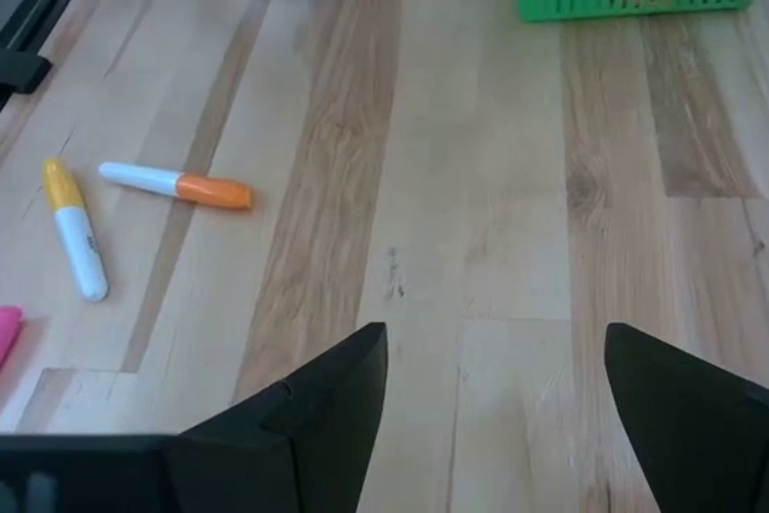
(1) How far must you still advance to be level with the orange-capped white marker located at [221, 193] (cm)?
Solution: The orange-capped white marker located at [221, 193]: 11.5 centimetres.
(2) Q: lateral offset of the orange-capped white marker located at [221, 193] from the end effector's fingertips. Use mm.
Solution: 118 millimetres left, roughly.
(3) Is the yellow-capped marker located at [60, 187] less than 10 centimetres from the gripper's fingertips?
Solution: no
